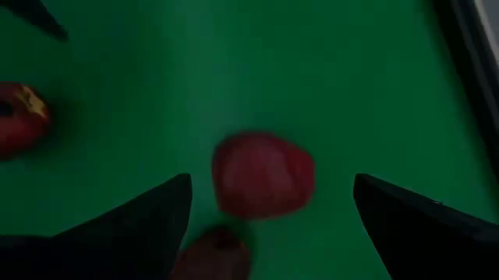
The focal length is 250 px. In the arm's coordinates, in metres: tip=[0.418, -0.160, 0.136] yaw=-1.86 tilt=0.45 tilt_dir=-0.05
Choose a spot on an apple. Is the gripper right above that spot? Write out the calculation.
Apple: pixel (263, 175)
Going straight down, the gripper lands at: (278, 172)
Offset right in the image ≈ -0.013 m
Offset up in the image ≈ -0.003 m
Image right, in the arm's axes = (cos(yaw), sin(yaw)) = (cos(-1.86), sin(-1.86)) = (-0.285, -0.958)
Image up, in the arm's axes = (-sin(yaw), cos(yaw)) = (0.958, -0.285)
Move = offset right * image right + offset up * image up = -0.013 * (-0.285, -0.958) + (-0.003) * (0.958, -0.285) = (0.001, 0.013) m
New position = tip + move = (0.418, -0.160) + (0.001, 0.013) = (0.419, -0.147) m
Length of the move = sqrt(0.001^2 + 0.013^2) = 0.013 m
Lined up (within 0.02 m)? 0.013 < 0.02, so yes
